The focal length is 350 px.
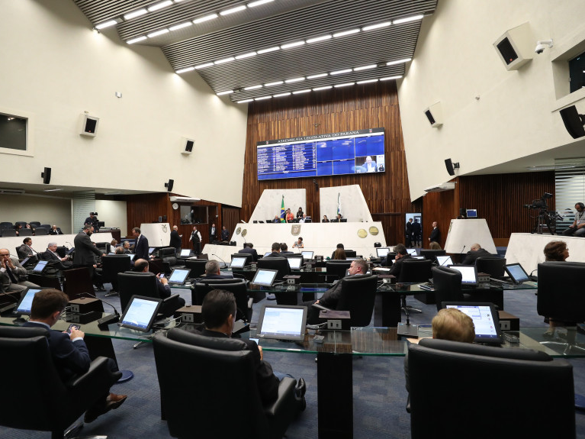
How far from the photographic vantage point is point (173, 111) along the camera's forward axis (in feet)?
48.2

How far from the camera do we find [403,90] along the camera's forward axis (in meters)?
16.1

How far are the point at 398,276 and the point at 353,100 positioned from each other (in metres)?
14.9

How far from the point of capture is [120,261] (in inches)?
249

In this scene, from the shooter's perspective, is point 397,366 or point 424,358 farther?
point 397,366

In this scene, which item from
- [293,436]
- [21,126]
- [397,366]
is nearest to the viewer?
[293,436]

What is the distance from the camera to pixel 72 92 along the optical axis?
1100 cm

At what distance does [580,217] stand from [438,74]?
21.6 feet

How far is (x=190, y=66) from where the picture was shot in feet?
48.1

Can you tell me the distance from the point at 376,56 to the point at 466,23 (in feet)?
18.1

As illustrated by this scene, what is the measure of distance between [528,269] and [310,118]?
13479 millimetres

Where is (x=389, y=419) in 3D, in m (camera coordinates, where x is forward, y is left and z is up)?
(2.66, -0.74, -1.52)

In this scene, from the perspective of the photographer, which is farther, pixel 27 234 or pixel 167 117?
pixel 167 117

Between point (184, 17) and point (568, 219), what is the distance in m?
12.3

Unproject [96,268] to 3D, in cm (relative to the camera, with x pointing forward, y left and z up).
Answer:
(719, 416, -103)

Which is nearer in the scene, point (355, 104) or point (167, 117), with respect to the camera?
point (167, 117)

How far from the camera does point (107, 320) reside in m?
2.81

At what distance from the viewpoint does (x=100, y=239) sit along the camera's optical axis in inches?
472

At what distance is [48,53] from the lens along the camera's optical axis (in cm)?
1029

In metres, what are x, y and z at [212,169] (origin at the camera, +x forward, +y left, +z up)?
(16.91, 3.96, 2.48)

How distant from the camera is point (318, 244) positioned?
43.3 ft

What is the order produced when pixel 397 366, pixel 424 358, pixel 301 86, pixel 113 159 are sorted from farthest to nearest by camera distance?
pixel 301 86 > pixel 113 159 > pixel 397 366 > pixel 424 358

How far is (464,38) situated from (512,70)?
7.67 feet
